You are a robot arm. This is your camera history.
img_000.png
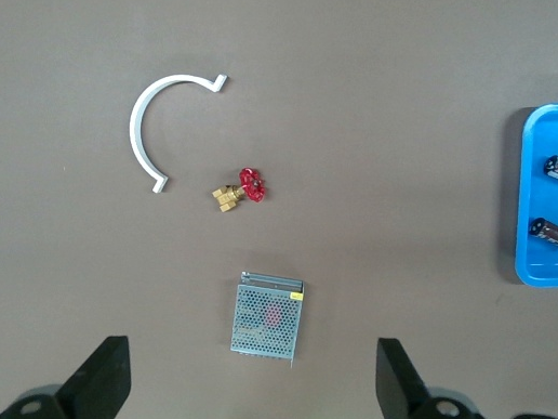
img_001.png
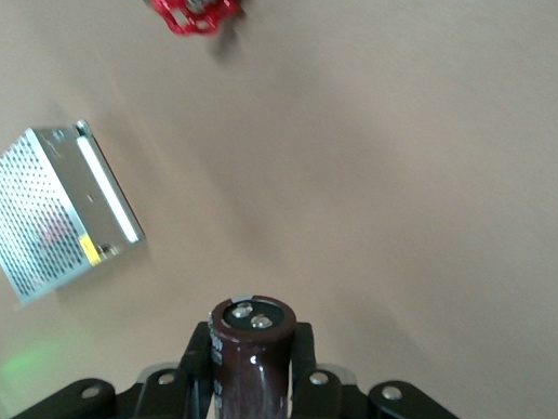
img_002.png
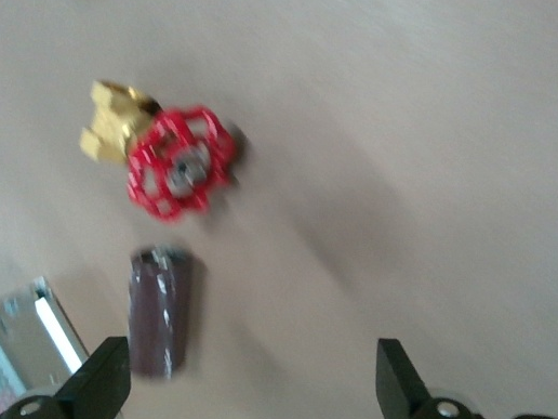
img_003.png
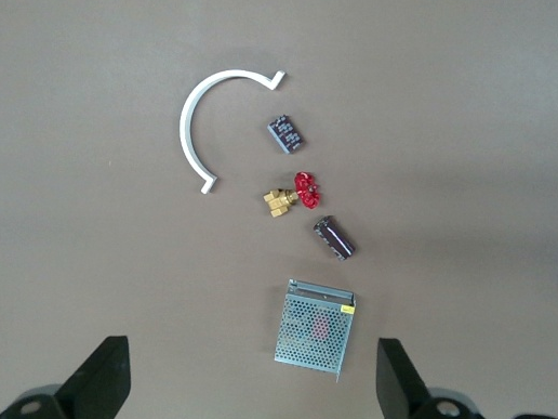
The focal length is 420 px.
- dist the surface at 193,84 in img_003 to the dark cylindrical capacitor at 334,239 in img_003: 0.30 m
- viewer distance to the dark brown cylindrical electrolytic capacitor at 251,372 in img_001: 0.14 m
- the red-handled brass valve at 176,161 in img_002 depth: 0.17 m
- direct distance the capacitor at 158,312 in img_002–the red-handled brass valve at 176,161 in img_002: 0.08 m
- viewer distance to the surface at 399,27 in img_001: 0.20 m
